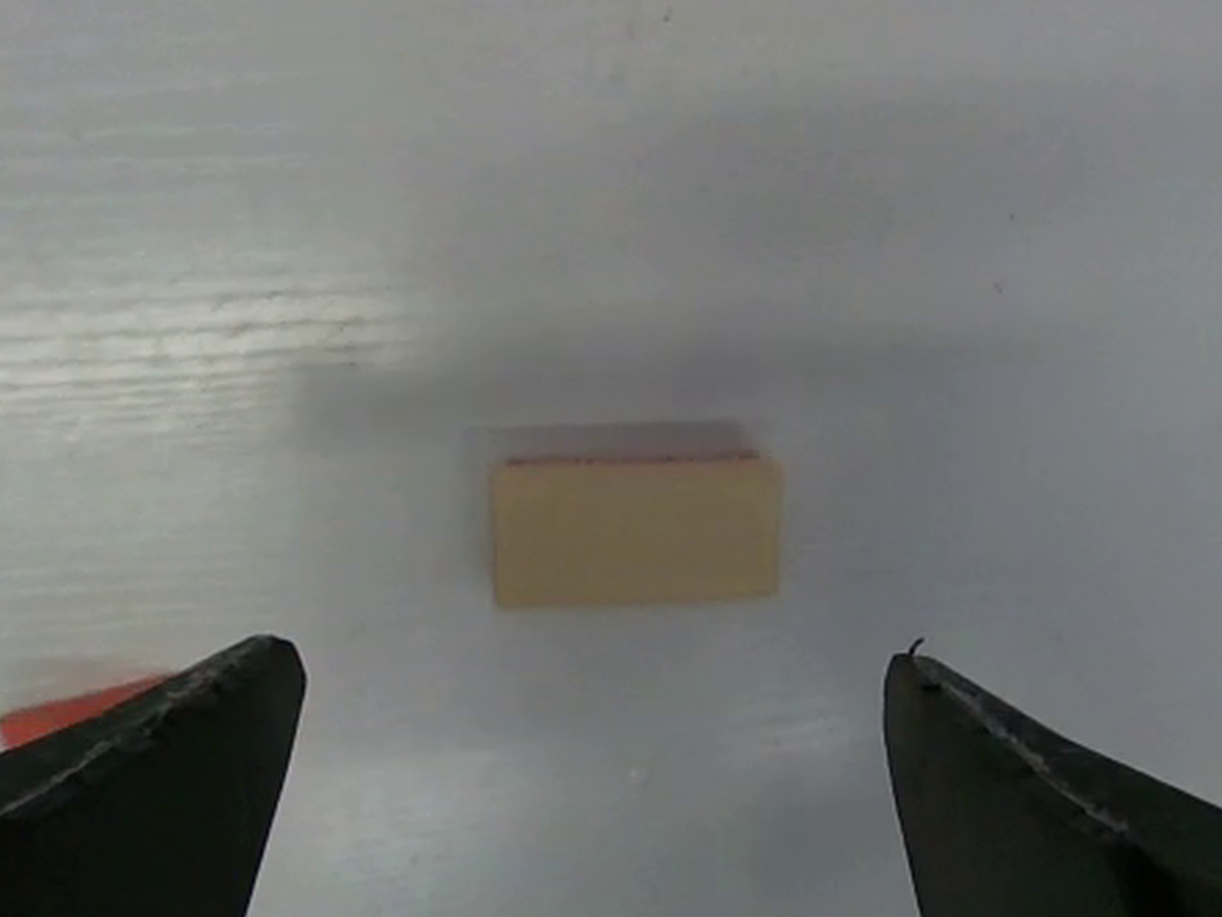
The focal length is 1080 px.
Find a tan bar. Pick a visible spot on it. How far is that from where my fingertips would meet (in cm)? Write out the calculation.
Where the fingertips would meet: at (584, 672), depth ~ 14.9 cm
Tan bar: at (635, 531), depth ~ 22.2 cm
Ahead = object depth - fingertip depth = 22.2 - 14.9 = 7.3 cm
Right of the fingertips ~ 0.7 cm
Down from the fingertips ~ -2.1 cm
Distance = sqrt(ahead**2 + right**2 + down**2) = sqrt(7.3**2 + 0.7**2 + (-2.1)**2) = 7.6 cm
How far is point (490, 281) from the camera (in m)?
0.220
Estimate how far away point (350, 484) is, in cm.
22.4
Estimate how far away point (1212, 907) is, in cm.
6.6
